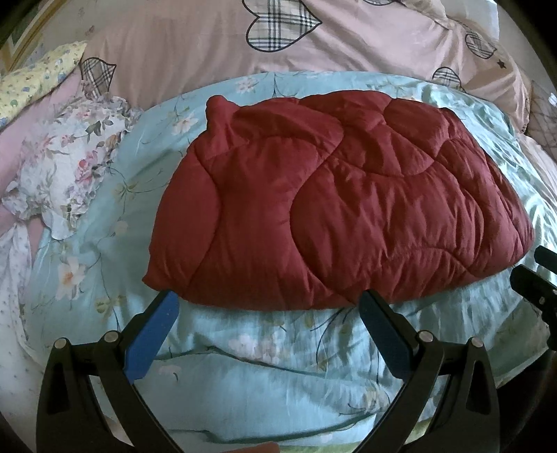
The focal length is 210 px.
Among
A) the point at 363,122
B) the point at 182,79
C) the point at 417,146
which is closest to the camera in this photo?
the point at 417,146

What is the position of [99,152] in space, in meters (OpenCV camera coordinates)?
(-0.440, -0.197, 0.407)

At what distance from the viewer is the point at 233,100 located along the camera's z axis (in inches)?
17.49

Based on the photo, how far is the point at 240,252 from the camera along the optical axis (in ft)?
0.527

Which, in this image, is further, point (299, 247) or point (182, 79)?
point (182, 79)

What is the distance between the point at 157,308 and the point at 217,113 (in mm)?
269

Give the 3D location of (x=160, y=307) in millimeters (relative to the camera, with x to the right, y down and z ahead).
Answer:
(-50, 37, 87)

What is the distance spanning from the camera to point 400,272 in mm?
147

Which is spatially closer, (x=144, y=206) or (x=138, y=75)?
(x=144, y=206)

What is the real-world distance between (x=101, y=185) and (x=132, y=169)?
9.8 cm

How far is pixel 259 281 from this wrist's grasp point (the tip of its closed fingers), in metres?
0.030

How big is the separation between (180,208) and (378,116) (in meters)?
0.265

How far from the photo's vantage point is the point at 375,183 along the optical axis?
17.2 centimetres

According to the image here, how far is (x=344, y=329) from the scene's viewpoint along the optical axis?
20.0 centimetres

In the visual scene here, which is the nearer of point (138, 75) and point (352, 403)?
point (352, 403)

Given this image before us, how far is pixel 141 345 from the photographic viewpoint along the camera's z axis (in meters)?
0.065

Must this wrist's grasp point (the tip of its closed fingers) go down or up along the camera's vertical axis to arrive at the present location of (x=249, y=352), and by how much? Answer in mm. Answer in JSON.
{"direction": "down", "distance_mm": 93}

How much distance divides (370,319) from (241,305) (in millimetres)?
117

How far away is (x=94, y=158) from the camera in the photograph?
0.393 metres

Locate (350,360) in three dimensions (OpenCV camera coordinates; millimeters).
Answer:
(86, 138, 182)

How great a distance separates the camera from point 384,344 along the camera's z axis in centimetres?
7.4

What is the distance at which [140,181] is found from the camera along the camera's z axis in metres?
0.369

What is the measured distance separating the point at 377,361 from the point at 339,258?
0.139 m

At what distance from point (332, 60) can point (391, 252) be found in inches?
21.96

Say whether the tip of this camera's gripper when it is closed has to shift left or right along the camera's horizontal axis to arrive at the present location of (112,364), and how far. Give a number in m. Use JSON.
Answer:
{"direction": "left", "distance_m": 0.052}

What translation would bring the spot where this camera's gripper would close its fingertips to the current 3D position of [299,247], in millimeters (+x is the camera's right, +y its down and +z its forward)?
(24, -20, 27)

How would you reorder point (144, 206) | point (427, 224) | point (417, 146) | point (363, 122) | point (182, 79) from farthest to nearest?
point (182, 79)
point (144, 206)
point (363, 122)
point (417, 146)
point (427, 224)
